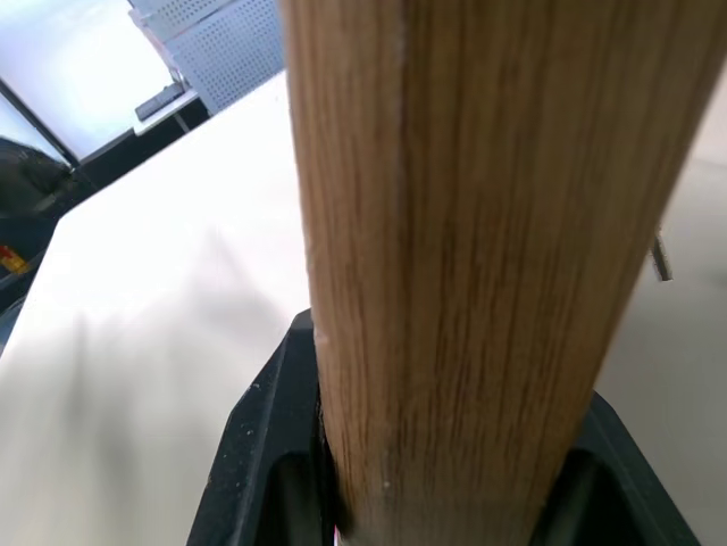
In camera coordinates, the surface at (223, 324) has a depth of 0.253 metres.
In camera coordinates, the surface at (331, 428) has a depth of 0.057 metres.
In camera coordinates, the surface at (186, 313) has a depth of 0.280 metres.
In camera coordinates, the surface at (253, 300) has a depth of 0.255 metres.
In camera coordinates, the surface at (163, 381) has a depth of 0.240 metres.
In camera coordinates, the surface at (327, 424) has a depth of 0.058 metres.
